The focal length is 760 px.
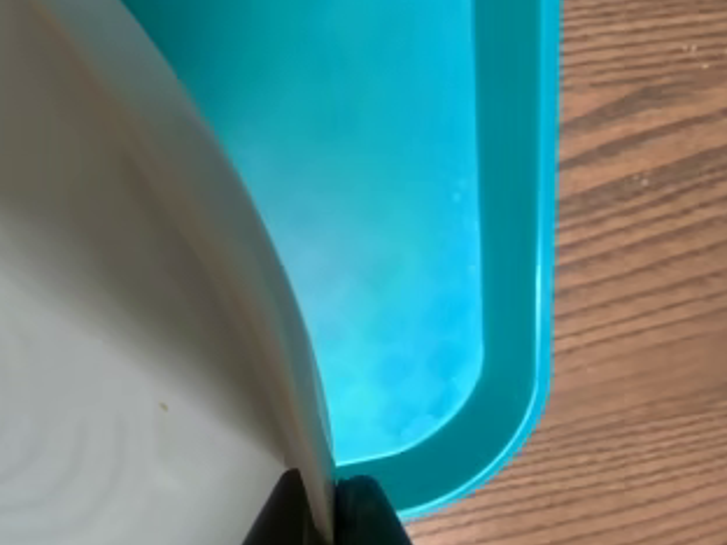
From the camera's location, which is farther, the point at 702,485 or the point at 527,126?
the point at 702,485

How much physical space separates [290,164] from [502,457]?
0.368 ft

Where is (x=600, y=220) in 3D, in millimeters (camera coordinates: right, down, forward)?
(68, -15, 223)

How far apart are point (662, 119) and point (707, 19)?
0.028 meters

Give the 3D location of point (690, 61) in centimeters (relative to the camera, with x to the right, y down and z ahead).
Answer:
(8.7, -5.7, 20.4)

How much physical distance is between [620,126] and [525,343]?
6.6 cm

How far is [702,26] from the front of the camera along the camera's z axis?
0.655 ft

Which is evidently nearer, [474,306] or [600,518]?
[474,306]

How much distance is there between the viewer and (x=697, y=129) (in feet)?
0.703

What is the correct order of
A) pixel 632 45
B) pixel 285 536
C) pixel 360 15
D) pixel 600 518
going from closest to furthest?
pixel 285 536 → pixel 360 15 → pixel 632 45 → pixel 600 518

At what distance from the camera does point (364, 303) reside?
0.217 meters

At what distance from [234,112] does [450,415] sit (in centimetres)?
11.9

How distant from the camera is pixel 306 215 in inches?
7.88

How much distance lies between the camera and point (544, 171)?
19.1 centimetres

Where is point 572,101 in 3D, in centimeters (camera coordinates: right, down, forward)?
(5.5, -4.6, 20.3)

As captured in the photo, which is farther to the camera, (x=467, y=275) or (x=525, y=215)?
(x=467, y=275)

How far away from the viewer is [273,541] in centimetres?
7.4

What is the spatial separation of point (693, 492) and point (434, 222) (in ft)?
0.525

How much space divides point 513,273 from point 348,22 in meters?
0.082

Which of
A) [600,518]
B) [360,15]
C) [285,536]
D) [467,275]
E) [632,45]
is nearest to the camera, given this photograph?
[285,536]

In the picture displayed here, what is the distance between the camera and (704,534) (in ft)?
0.982

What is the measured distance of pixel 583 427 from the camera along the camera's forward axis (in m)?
0.262

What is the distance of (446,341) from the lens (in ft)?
0.753
